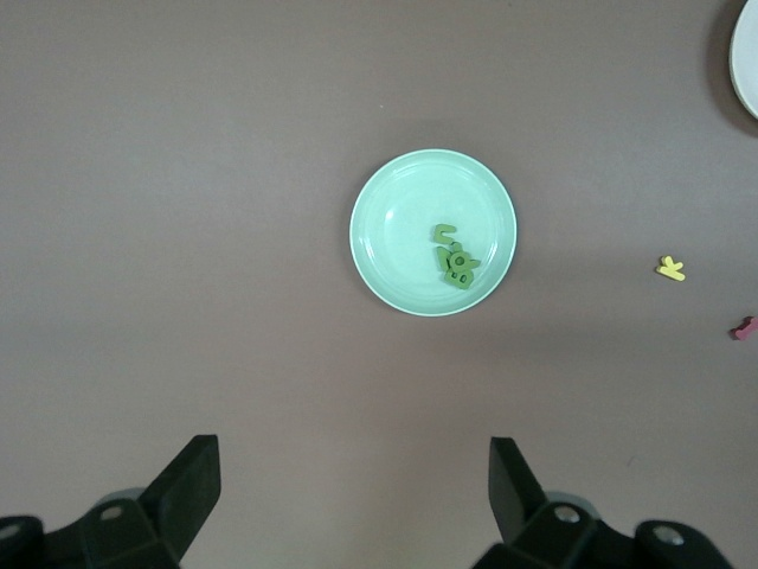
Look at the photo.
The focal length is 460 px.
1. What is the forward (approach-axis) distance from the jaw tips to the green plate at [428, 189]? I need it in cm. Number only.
41.2
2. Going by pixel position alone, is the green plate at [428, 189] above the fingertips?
yes
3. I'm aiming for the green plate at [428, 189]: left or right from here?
right
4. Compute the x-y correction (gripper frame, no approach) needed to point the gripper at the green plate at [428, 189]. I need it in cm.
right 6.5, up 14.9
